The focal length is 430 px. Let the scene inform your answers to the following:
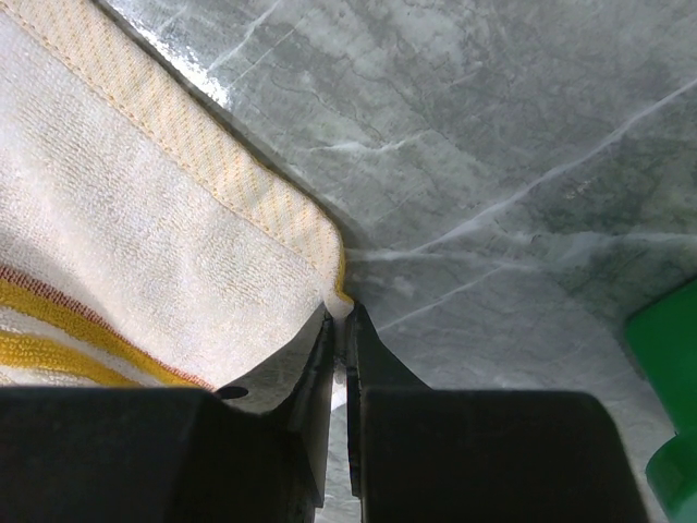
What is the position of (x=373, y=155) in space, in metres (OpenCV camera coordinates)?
(0.004, -0.029, 0.120)

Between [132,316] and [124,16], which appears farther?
[132,316]

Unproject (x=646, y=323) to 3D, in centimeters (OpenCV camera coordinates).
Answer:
(9.2, 2.0, 13.5)

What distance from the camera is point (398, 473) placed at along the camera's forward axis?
1.18 inches

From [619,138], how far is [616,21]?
29mm

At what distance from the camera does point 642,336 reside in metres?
0.14

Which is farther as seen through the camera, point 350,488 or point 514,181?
point 350,488

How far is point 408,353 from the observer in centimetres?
15.9

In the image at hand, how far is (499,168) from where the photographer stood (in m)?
0.12

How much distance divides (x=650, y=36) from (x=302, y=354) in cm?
11.0

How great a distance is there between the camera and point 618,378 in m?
0.16

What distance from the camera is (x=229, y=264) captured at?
0.452ft

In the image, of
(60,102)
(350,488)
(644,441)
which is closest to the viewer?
(60,102)

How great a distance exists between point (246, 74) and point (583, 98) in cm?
8.7

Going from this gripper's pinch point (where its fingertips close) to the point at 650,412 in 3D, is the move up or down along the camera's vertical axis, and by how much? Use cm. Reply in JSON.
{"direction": "down", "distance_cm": 4.2}

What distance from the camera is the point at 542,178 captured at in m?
0.12

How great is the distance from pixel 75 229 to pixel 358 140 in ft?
0.30

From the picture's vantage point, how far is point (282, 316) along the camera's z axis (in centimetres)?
14.9

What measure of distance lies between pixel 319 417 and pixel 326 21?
0.09 m

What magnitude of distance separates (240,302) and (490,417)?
12.4 cm

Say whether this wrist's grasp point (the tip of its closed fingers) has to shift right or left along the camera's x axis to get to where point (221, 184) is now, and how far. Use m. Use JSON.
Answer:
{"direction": "left", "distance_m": 0.034}

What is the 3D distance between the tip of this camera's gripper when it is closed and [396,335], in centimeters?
2.2

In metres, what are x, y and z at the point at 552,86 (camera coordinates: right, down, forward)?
(0.049, -0.043, 0.107)

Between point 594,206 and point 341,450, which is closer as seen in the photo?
point 594,206

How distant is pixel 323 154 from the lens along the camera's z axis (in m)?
0.12

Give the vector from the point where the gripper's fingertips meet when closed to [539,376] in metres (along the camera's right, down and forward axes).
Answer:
(0.074, 0.026, 0.011)

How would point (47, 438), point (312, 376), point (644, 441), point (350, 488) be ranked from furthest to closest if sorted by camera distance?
point (350, 488)
point (644, 441)
point (312, 376)
point (47, 438)
